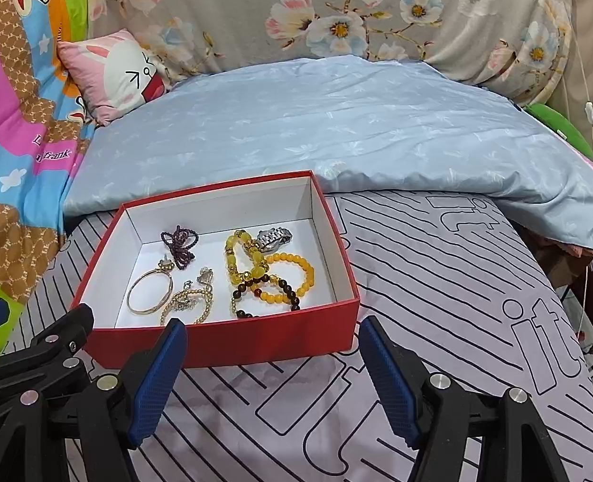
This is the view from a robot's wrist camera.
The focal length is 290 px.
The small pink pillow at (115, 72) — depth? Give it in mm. 682
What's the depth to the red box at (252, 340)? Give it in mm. 193
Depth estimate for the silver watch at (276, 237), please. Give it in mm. 314
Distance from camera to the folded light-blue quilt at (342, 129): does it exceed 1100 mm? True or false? False.
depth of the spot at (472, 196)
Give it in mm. 383
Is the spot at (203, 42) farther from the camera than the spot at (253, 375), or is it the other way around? spot at (203, 42)
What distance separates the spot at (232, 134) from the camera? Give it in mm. 500
